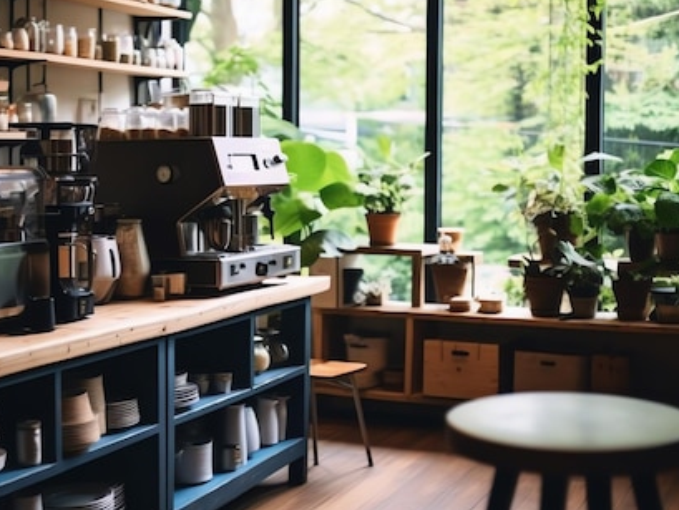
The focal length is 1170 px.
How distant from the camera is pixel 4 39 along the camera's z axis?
15.6 feet

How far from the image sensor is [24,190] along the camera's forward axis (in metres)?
3.27

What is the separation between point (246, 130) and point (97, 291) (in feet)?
3.27

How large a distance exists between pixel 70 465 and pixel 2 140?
2.10 meters

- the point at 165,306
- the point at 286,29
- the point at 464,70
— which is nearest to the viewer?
the point at 165,306

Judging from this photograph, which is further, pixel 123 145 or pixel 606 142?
pixel 606 142

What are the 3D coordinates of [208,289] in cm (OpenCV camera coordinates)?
(-44, 12, 392)

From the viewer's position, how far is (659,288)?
5.29m

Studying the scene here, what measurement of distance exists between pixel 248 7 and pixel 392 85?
1443mm

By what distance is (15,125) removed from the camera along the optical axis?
3502 mm

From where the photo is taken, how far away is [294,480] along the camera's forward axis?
455cm

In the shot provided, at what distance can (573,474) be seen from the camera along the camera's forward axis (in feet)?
7.26

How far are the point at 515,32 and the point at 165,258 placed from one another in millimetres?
4333

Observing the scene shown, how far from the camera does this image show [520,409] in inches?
100

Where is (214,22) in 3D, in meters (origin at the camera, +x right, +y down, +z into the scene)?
(-0.72, -1.34, 6.67)

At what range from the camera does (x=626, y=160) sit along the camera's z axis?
5.77 m

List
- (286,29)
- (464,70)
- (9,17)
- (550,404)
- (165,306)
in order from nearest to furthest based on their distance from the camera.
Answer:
(550,404) → (165,306) → (9,17) → (286,29) → (464,70)

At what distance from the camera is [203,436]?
4.05 meters

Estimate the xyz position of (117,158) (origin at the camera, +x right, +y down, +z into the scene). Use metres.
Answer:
(-0.79, -0.34, 4.13)

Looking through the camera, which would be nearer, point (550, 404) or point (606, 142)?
point (550, 404)

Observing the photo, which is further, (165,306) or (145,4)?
(145,4)

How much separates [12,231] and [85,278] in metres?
0.29

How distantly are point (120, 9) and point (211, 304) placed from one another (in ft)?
8.25
